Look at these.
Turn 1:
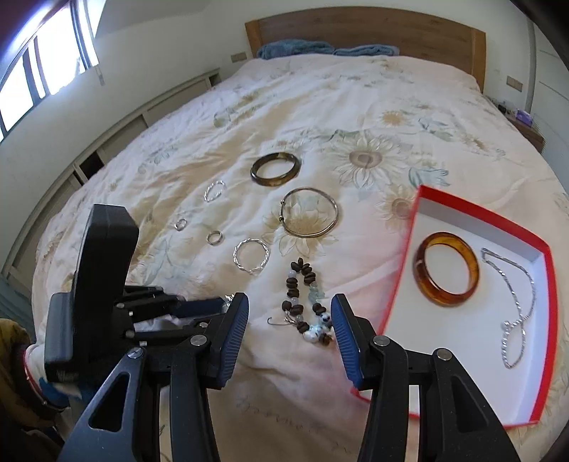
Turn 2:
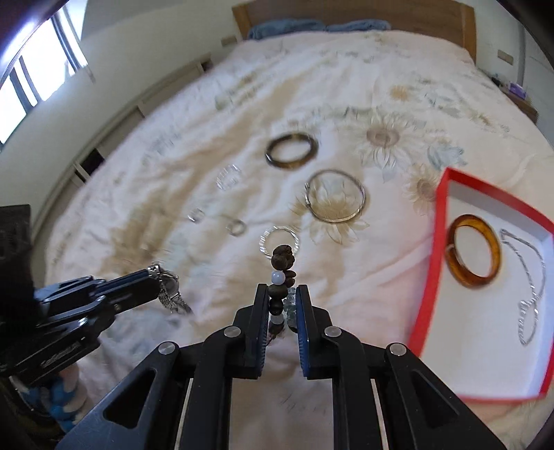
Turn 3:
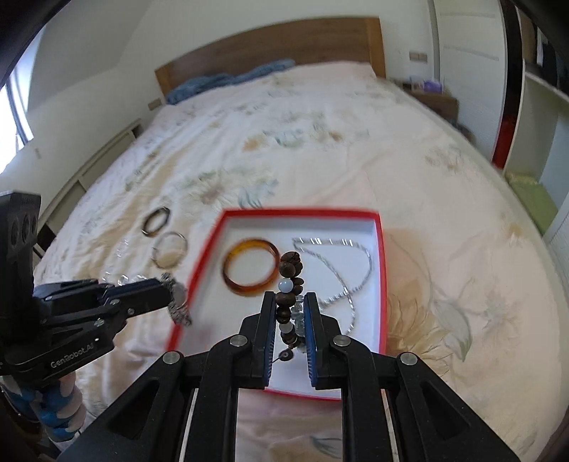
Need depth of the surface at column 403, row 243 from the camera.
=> 0.240 m
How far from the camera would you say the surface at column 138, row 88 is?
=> 1.328 m
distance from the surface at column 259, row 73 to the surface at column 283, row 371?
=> 1.479 m
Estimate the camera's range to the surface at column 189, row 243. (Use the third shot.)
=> 0.328 m
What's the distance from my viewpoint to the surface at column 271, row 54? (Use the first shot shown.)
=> 1.018 m
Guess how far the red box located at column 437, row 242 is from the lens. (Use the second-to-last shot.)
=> 0.147 m
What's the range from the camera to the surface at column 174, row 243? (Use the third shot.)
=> 0.333 m
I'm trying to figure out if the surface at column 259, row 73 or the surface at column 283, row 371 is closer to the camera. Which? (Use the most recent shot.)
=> the surface at column 283, row 371
